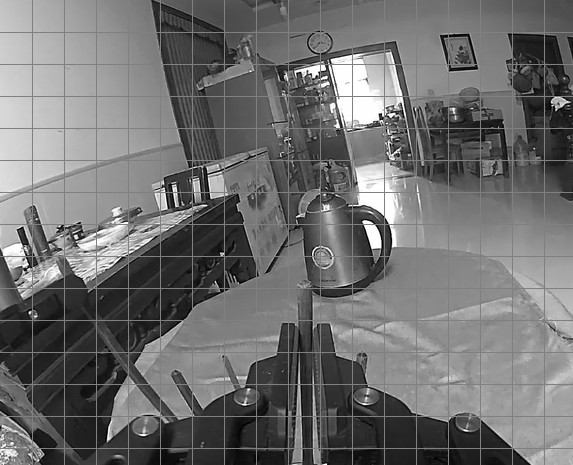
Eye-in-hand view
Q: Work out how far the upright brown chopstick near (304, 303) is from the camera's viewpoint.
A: 0.13 m
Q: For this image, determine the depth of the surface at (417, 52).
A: 3.94 m
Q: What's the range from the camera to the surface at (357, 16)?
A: 3.94 m
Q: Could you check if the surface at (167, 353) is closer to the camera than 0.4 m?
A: nope
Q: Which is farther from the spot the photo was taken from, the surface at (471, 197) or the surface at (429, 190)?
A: the surface at (429, 190)
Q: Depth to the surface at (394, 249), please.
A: 0.88 m
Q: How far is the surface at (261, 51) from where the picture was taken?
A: 4.45 m
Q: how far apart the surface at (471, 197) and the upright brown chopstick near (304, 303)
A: 3.49 m
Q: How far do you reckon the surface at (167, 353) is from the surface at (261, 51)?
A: 4.86 m
